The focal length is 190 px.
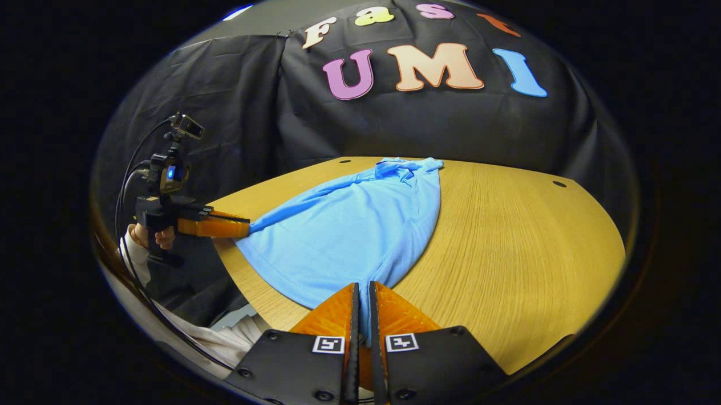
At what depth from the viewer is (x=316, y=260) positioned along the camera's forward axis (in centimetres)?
20.1

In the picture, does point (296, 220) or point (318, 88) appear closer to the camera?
point (296, 220)

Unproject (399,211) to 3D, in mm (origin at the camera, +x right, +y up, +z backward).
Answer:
(61, -15, -288)

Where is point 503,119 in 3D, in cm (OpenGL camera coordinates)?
(53.0, 35.8, -45.7)

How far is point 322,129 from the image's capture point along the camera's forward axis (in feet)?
2.96

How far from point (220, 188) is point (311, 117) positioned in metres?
0.69

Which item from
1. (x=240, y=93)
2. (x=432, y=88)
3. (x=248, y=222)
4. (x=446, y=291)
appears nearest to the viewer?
(x=446, y=291)

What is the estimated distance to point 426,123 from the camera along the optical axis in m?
0.65

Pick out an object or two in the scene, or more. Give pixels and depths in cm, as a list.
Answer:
- shirt (350, 226): 26.4 cm

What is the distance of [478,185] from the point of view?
0.37 m

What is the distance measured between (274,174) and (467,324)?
44.98 inches

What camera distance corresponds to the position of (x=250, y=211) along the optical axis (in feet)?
1.23

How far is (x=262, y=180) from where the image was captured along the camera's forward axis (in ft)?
3.07

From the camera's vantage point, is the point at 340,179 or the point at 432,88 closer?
the point at 340,179

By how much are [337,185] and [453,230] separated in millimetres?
280

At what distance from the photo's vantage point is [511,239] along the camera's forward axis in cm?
17.6

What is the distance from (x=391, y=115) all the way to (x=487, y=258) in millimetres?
737

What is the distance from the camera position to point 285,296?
0.15 metres
